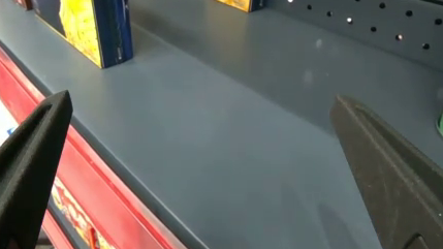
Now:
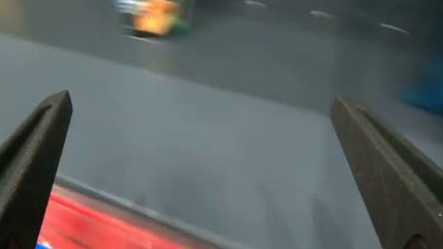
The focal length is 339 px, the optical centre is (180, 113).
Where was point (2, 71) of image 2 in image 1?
[300, 153]
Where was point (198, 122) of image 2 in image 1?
out of view
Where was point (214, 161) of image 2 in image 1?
out of view
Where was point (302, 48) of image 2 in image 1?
out of view
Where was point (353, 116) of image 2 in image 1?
on the gripper
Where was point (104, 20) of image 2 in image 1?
[410, 94]
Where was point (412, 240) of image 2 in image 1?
on the gripper
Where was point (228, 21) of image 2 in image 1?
out of view
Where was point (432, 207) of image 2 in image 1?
on the gripper
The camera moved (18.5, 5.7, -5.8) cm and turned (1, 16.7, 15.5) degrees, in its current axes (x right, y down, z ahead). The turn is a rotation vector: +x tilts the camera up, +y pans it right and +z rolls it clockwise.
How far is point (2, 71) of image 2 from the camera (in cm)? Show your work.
In image 1: (300, 153)
Lens distortion: small
Corrected for the turn = (300, 153) rotated by (-1, -16.7, -15.5) degrees = (204, 138)
Parallax in x = 204 - 2 = 202 px
Pixels from centre = 204 - 180 = 24 px
Depth = (focal length * move right - pixels from centre * move ahead) / parallax = (339 * 18.5 - 24 * (-5.8)) / 202 = (6271.5 - (-139.2)) / 202 = 6410.7 / 202 = 31.7 cm
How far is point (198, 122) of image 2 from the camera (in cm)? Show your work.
In image 1: out of view, so can't triangulate
Depth by eye: about 25.3 cm
